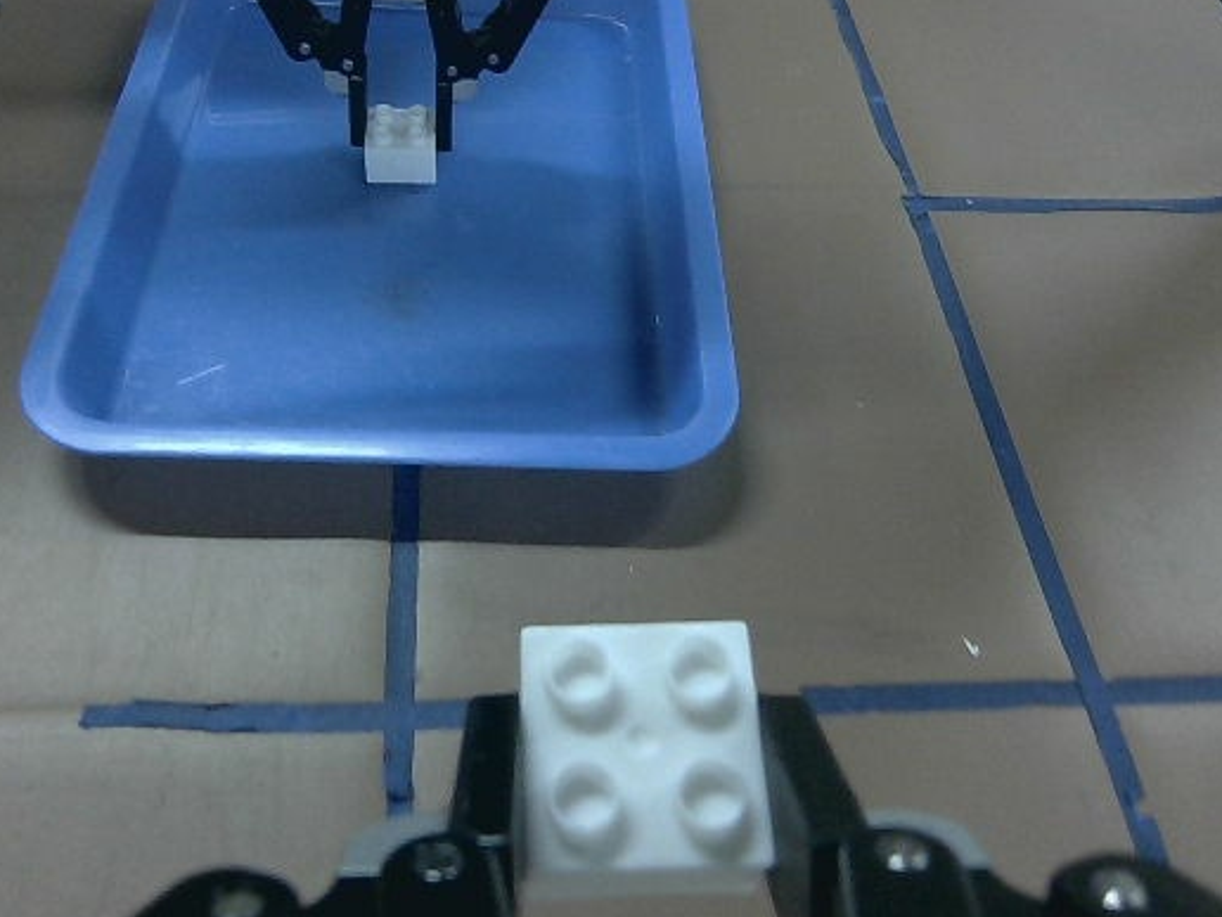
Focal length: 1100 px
- What distance is there between the tray @ (254, 304) and the block @ (642, 785)? Answer in a sentence.
- The segment joining the tray @ (254, 304) and the block @ (642, 785) has a length of 36.8 cm.
- How much jaw opening does the block @ (642, 785) require? Answer in a sentence.
- Side to side, the width of the block @ (642, 785) is about 3.0 cm.
- In terms of depth, which comes first from the camera: the block @ (642, 785) or the tray? Answer in a sentence.
- Checking the block @ (642, 785) against the tray, the one with less depth is the block.
